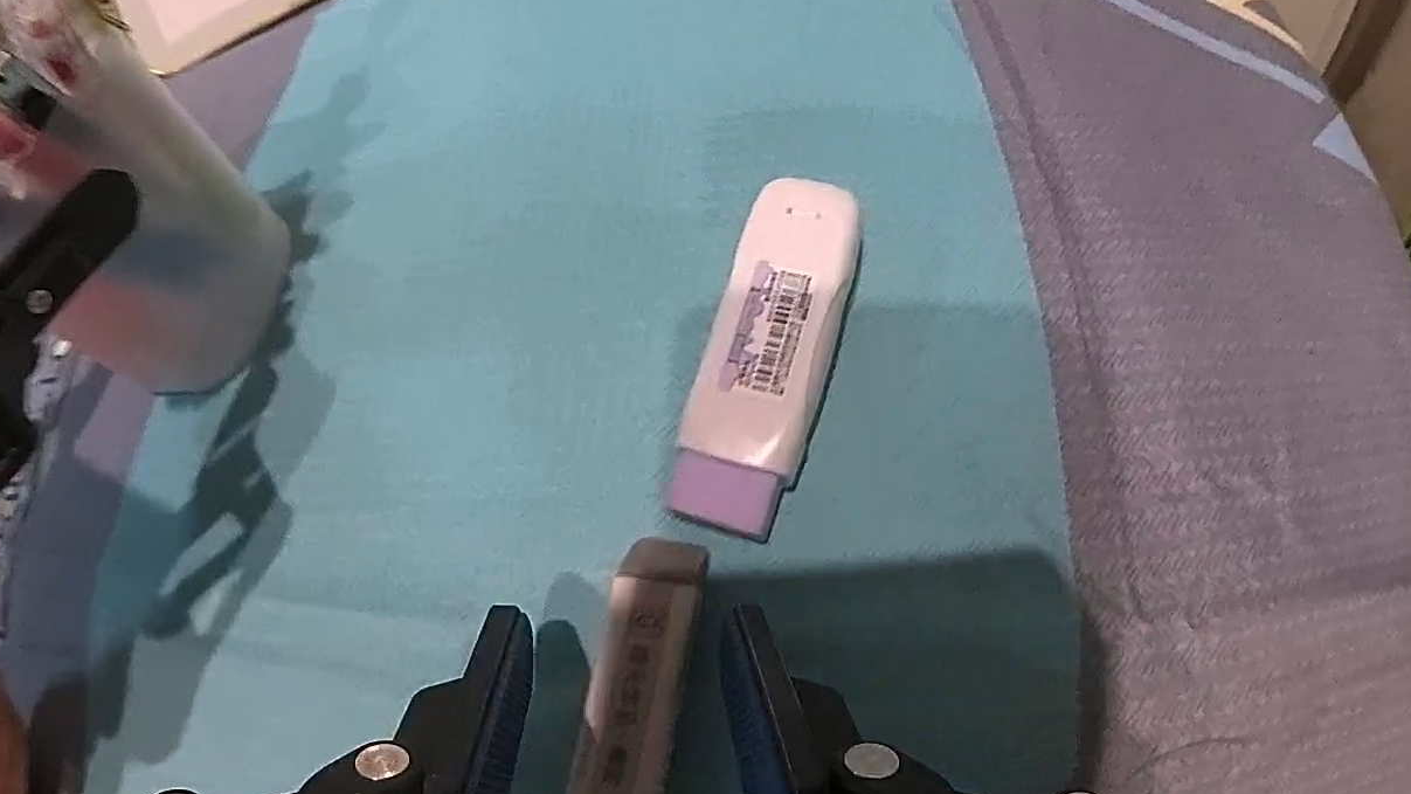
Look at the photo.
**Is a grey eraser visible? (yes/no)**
yes

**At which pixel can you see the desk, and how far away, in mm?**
(520, 167), 192 millimetres

